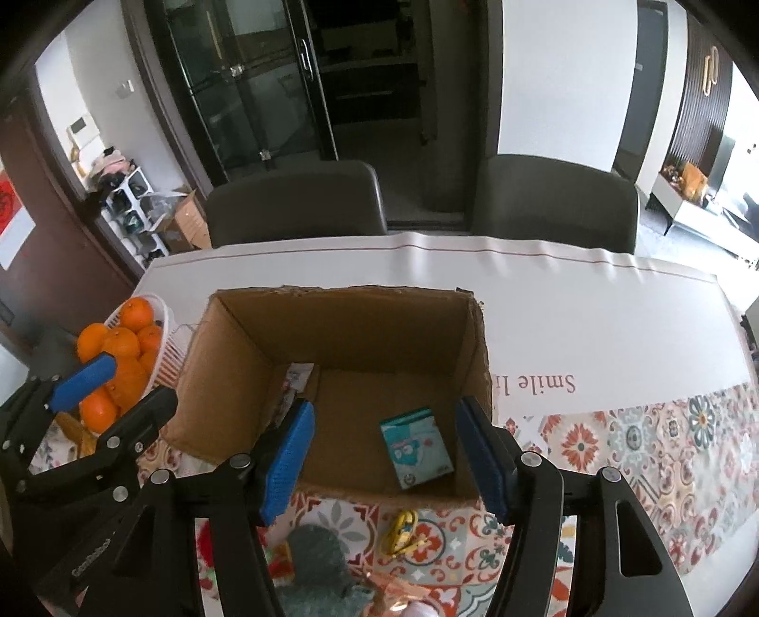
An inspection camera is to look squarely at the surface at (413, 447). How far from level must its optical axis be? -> 87 degrees
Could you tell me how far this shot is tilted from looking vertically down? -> 37 degrees
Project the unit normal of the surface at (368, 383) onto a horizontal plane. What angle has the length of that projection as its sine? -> 4 degrees
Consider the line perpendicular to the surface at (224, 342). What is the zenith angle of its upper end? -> 90 degrees
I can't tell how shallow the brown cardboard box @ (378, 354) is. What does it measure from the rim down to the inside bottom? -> 14.1 centimeters
